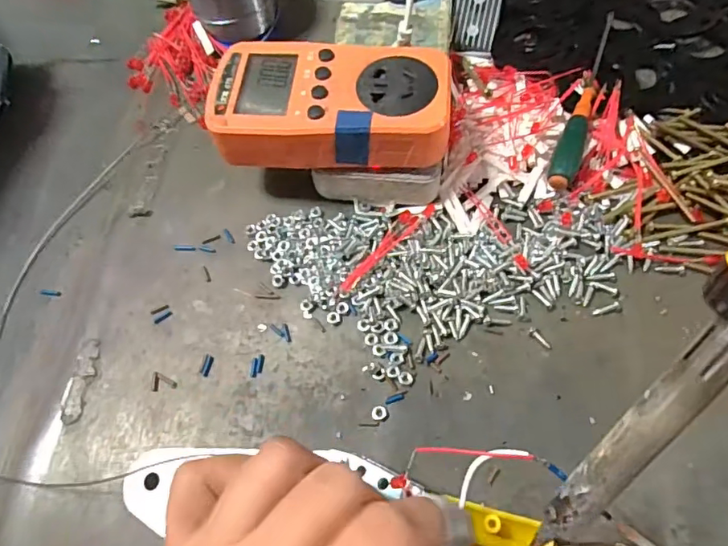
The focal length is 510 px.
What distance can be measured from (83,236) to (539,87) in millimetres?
303

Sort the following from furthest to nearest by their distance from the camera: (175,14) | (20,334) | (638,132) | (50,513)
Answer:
(175,14) > (638,132) > (20,334) > (50,513)

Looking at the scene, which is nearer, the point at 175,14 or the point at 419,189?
the point at 419,189

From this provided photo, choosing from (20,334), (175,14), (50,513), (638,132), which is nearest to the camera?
(50,513)

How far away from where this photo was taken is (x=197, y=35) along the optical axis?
372mm

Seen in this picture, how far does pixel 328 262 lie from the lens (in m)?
0.292

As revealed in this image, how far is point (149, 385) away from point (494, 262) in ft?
0.648

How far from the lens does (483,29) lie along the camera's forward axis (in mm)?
359

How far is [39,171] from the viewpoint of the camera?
340 mm

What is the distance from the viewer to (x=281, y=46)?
0.942 ft

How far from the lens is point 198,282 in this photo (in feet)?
0.971

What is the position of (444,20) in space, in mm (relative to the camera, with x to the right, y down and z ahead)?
(53, -167, 339)

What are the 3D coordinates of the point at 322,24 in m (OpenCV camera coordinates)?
(-0.031, -0.188, 0.386)

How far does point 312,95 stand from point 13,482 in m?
0.239

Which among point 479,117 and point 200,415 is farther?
point 479,117

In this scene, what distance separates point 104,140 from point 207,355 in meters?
0.177

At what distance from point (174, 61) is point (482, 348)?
0.290 metres

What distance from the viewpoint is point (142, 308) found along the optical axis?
29.0cm

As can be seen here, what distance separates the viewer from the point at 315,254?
29.5cm

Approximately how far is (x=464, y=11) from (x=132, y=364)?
0.315m

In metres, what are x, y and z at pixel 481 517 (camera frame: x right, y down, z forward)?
(0.050, 0.103, 0.215)

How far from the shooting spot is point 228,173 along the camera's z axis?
1.076 feet
